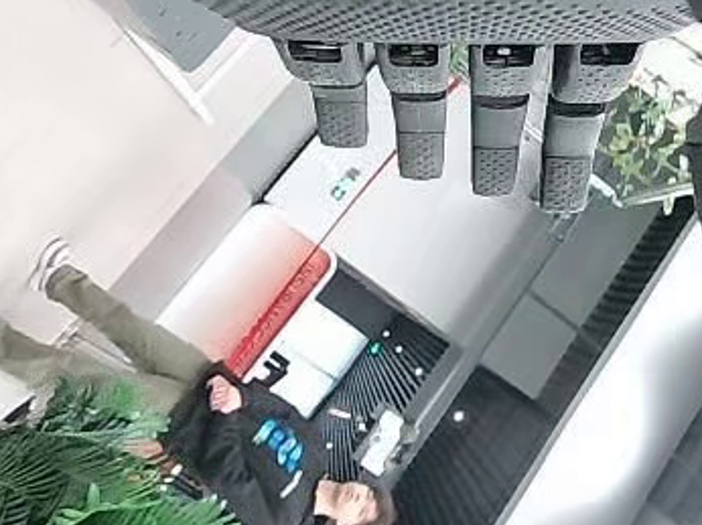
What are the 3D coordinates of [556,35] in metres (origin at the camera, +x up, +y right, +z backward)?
(0.031, 0.028, -0.080)

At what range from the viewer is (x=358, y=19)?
8.5 cm

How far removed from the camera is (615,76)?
0.391 ft

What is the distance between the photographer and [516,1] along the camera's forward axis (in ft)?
0.218

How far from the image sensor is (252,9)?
0.244ft

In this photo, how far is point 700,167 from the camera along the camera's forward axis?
7.1cm

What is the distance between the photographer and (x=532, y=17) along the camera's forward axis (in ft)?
0.238

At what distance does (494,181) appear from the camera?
178 mm

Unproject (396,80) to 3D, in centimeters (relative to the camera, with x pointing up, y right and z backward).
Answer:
(4.6, 1.1, -15.0)

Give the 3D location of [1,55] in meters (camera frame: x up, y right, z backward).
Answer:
(0.413, -0.683, -1.312)

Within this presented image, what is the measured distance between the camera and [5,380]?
1540 millimetres

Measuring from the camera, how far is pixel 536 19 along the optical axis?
0.238 ft
